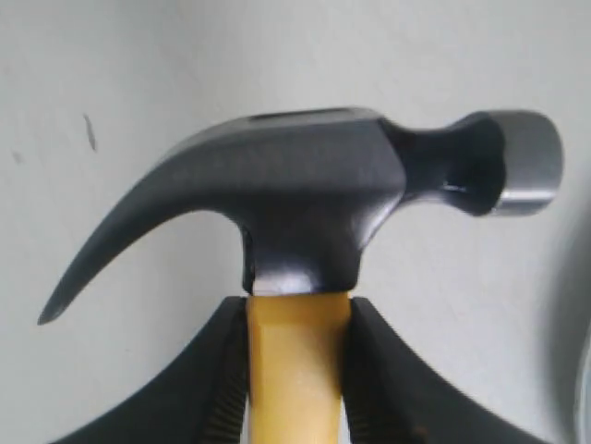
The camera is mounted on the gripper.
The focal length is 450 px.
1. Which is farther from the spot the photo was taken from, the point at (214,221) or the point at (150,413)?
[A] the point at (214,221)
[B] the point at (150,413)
[A]
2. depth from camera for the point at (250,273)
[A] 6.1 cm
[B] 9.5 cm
[B]
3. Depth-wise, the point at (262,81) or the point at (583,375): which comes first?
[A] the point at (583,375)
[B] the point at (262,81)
[B]
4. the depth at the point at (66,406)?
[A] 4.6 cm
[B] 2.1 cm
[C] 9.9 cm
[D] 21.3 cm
[D]
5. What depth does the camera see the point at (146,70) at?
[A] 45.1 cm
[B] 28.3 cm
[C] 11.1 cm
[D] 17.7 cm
[D]
